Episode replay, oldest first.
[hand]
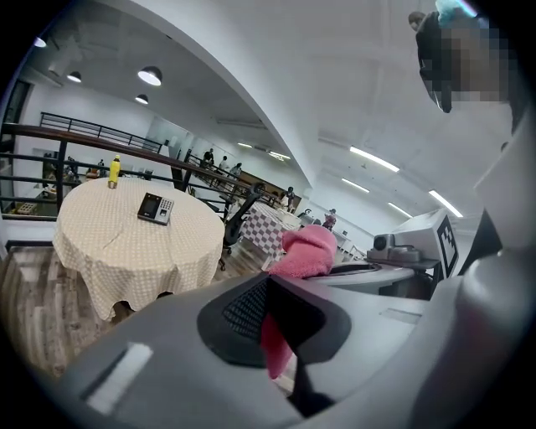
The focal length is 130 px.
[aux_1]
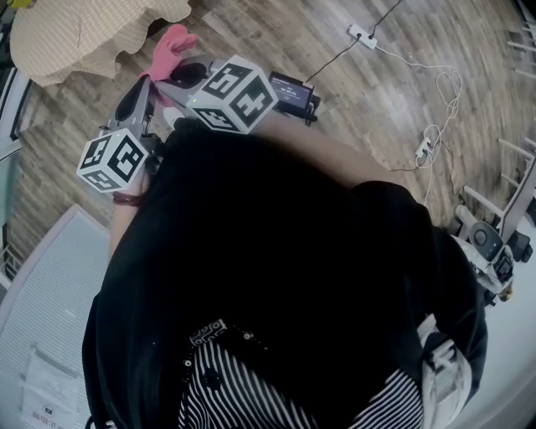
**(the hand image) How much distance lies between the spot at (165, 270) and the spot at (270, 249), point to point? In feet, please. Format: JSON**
{"answer_ft": 5.7}

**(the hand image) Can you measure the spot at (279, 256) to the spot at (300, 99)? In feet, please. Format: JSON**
{"answer_ft": 11.5}

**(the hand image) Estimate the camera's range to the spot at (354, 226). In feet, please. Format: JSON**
{"answer_ft": 20.5}

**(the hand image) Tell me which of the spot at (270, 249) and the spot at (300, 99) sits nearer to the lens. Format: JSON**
{"answer": "spot at (270, 249)"}

